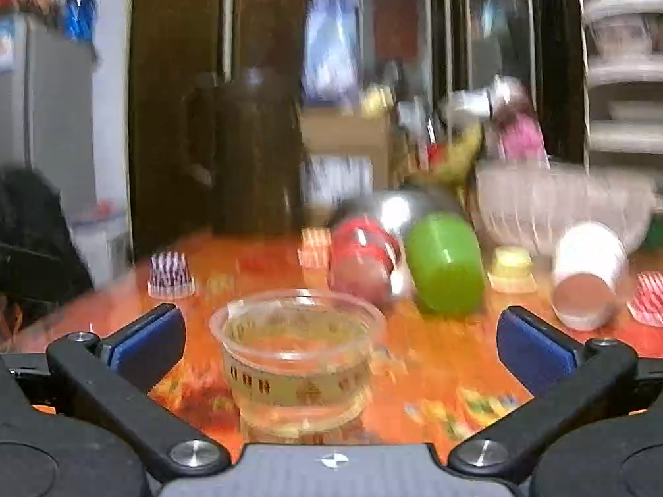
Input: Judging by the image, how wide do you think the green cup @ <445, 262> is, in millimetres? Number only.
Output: 62
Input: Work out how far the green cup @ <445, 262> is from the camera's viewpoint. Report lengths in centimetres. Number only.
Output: 40.1
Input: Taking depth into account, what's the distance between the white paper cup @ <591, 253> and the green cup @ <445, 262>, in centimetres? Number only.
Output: 12.7
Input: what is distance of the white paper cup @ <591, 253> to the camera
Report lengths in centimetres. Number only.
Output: 37.3
